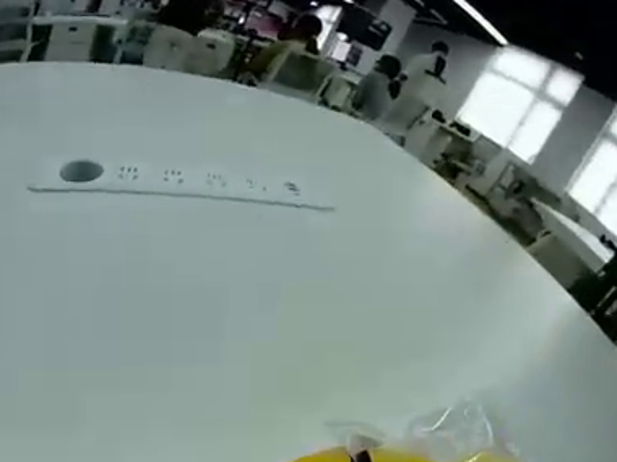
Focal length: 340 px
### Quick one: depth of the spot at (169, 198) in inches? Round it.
10 inches

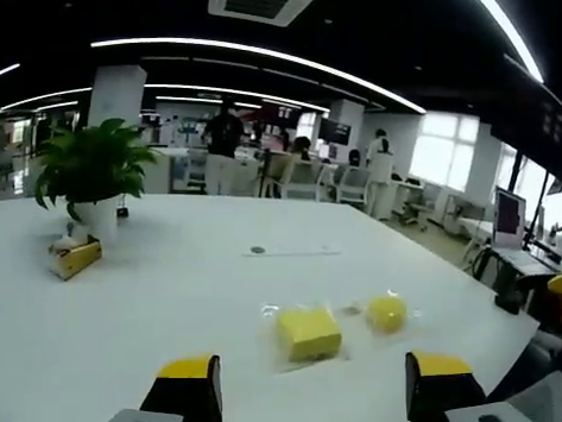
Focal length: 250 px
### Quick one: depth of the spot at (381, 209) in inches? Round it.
161 inches

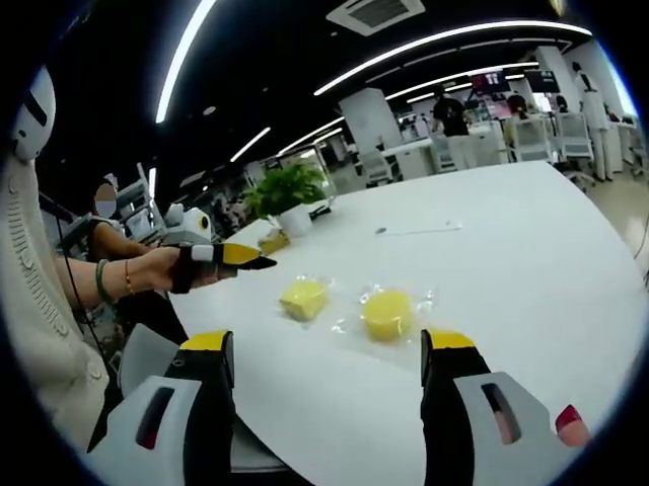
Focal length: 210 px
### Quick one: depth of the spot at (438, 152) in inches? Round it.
102 inches

